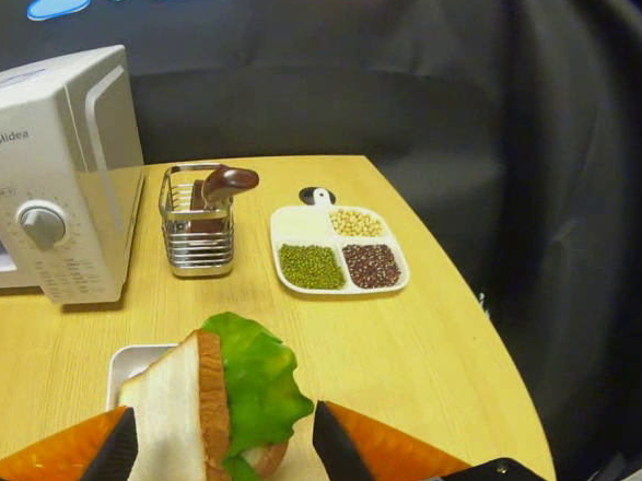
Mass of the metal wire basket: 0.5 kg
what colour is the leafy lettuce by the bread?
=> bright green
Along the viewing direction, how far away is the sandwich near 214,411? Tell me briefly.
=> 5.6 inches.
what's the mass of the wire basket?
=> The wire basket has a mass of 0.5 kg.
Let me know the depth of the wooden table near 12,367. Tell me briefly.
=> It's roughly 8.4 inches from the lens.
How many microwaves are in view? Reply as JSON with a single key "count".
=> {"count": 1}
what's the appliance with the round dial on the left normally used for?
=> heating food
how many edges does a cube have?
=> 12 edges
